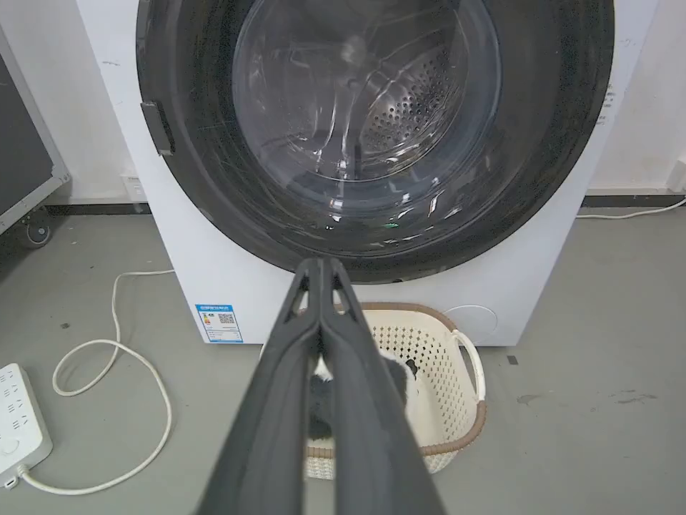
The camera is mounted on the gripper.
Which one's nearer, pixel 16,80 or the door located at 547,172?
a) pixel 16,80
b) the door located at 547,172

b)

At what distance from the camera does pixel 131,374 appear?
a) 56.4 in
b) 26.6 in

b)

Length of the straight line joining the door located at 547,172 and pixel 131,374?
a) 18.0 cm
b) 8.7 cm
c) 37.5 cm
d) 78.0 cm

d)

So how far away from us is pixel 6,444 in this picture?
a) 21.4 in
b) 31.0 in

a)

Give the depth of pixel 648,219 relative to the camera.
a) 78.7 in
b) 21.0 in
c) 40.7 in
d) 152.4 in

c)

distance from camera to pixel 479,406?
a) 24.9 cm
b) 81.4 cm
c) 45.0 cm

c)

